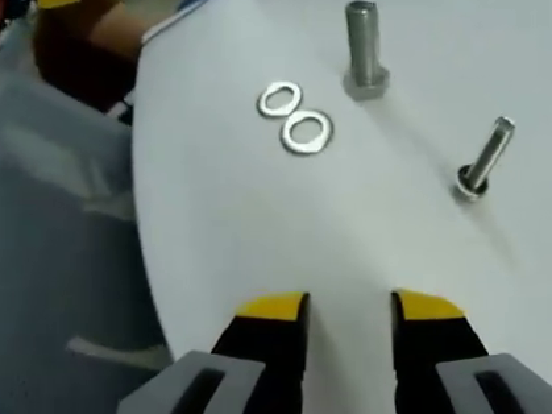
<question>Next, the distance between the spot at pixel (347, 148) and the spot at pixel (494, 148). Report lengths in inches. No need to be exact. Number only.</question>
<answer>4</answer>
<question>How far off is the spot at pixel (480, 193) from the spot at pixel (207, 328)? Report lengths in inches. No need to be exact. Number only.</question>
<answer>7</answer>
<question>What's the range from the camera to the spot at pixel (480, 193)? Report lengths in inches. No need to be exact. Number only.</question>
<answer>5</answer>
